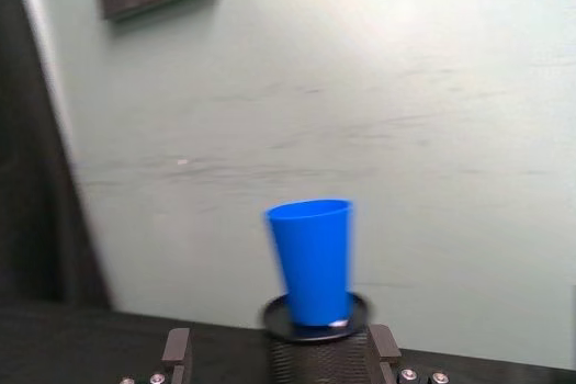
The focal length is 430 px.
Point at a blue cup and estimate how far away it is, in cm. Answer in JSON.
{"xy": [312, 228], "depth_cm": 28.4}
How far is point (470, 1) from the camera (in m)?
0.558
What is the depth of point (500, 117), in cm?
57.0
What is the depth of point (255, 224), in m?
0.804
